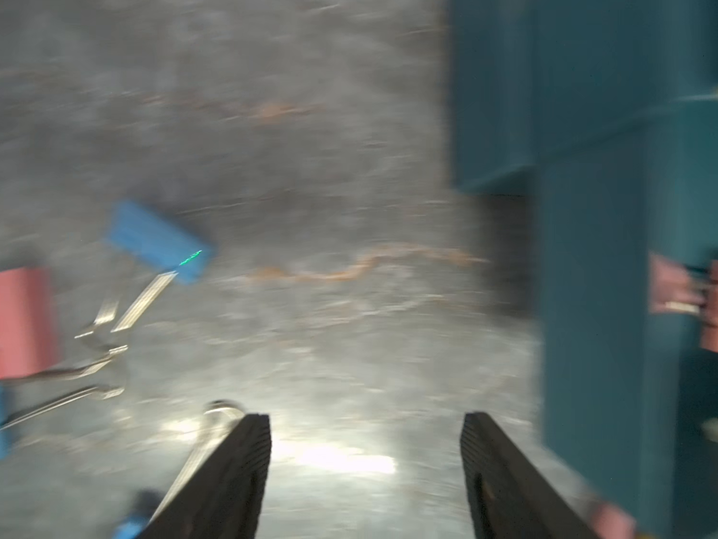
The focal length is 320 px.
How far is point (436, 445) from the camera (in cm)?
23.5
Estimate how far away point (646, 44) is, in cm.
11.1
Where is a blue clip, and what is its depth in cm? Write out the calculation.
Location: (153, 240)
Edge pixels: (146, 262), (169, 222)
Apparent size = sqrt((169 - 146)^2 + (262 - 222)^2) = 46 px
Physical size ≈ 2.6 cm
Depth = focal length * physical size / apparent size = 320 * 2.6 / 46 = 18.1 cm
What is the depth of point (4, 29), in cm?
18.0
